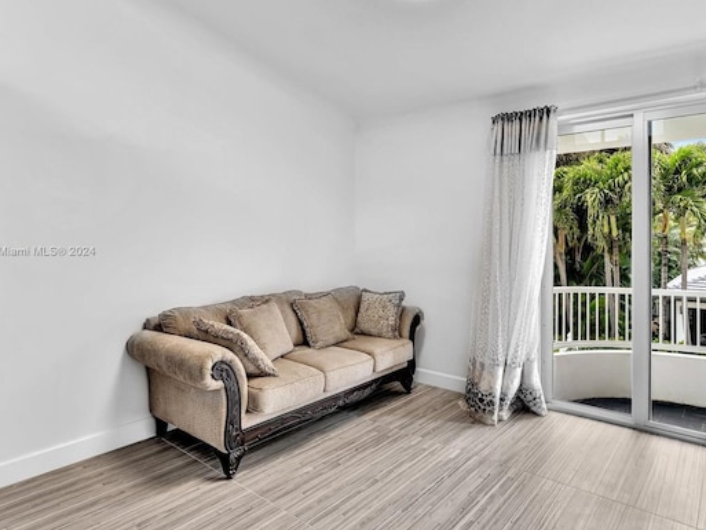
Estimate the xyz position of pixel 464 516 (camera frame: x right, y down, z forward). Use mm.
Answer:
(546, 1229, 2210)

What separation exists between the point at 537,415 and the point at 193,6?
12.7 feet

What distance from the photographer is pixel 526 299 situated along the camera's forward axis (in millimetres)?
3382

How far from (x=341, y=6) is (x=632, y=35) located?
1.80 m

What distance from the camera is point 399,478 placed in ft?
8.42

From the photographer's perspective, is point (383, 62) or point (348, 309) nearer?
point (383, 62)

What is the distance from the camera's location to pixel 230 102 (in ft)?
11.6

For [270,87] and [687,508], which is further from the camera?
[270,87]

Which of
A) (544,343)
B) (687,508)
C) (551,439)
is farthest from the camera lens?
(544,343)

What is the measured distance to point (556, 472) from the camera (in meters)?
2.61

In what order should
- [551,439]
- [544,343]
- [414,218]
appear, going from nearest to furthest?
[551,439]
[544,343]
[414,218]

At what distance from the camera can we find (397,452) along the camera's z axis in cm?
288

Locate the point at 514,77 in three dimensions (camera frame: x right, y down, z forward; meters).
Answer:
(1.23, -1.43, 3.35)

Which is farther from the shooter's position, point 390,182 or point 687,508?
point 390,182

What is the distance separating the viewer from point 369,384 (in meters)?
3.55

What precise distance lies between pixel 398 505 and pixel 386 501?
0.07 m

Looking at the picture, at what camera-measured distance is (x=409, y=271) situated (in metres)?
4.31

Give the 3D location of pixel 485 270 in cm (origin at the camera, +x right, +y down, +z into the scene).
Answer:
(107, 4, 359)

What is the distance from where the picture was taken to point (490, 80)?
135 inches

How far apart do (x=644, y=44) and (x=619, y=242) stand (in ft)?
4.40

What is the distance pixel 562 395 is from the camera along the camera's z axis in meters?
3.62

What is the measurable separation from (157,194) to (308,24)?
5.21 ft

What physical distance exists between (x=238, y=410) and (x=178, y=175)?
5.66ft
